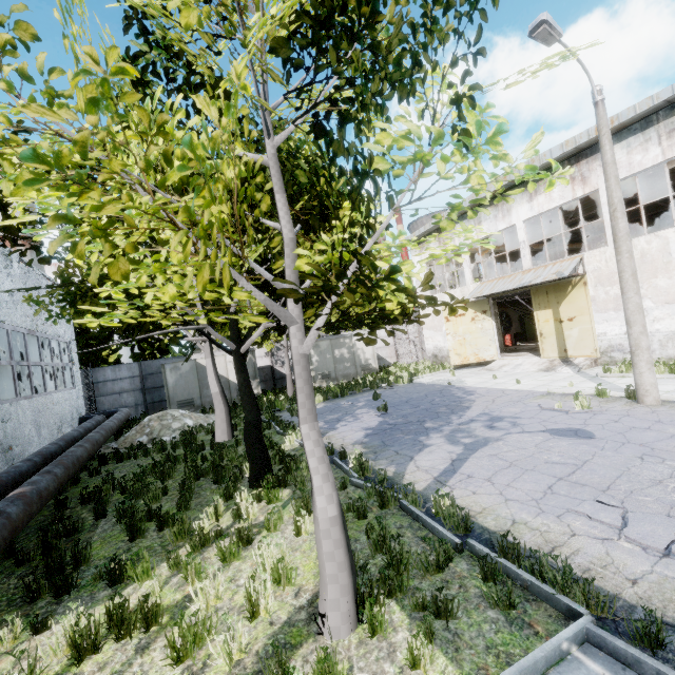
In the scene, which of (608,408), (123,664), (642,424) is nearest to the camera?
(123,664)

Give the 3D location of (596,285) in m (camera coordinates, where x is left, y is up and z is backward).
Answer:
(-12.03, 2.43, -15.68)

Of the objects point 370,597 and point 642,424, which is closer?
point 370,597

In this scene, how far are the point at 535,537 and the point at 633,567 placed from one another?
1.01m

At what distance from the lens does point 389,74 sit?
3488 mm

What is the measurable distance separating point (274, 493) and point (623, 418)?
8.76m

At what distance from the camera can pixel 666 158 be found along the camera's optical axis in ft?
42.7

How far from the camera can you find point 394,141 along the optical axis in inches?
89.2

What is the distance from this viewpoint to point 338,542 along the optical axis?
349cm

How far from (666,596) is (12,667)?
22.9 ft

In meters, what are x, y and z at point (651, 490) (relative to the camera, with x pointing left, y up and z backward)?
(-4.84, -2.37, -5.21)

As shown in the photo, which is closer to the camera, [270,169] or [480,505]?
[270,169]

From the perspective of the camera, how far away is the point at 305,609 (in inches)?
155

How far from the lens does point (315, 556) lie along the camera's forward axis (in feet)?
16.0

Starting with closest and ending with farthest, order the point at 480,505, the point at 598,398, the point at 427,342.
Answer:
the point at 480,505, the point at 598,398, the point at 427,342

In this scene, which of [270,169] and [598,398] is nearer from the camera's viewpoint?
[270,169]

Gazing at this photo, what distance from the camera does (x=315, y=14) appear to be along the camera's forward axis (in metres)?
3.20

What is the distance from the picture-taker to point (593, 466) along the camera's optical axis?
6266 mm

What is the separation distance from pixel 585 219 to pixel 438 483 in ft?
103

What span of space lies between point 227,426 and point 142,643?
9.20 metres

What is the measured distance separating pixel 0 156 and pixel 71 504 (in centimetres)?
936

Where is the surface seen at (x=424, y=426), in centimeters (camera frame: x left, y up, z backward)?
(-271, -277, -1049)

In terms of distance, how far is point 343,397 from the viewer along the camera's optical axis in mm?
18375
